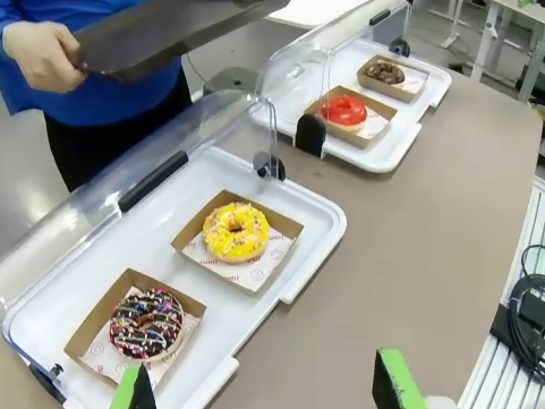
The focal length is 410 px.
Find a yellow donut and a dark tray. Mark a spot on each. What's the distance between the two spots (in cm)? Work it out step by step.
Yellow donut: pixel (237, 229), depth ≈ 58.7 cm
Dark tray: pixel (188, 15), depth ≈ 63.6 cm
Difference across the image ≈ 38.7 cm
Depth difference = 63.6 − 58.7 = 4.9 cm
Total distance = √(difference across the image² + depth difference²) = √(38.7² + 4.9²) = 39.0 cm
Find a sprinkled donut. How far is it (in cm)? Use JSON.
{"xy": [146, 323], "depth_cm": 47.4}
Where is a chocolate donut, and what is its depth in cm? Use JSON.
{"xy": [385, 71], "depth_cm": 84.3}
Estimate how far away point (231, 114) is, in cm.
48.6
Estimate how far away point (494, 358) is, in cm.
61.4
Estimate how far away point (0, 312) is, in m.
0.401
